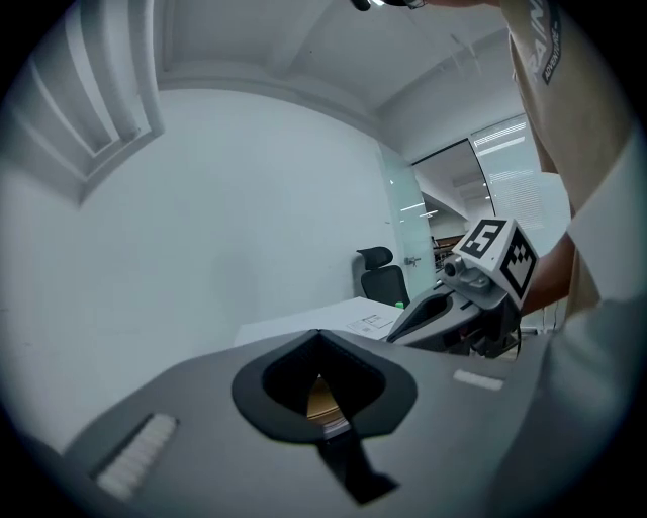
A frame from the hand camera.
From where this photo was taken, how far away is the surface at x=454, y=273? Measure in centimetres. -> 15.9
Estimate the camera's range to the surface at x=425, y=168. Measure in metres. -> 2.512
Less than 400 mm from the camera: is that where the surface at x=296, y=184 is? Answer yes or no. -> no
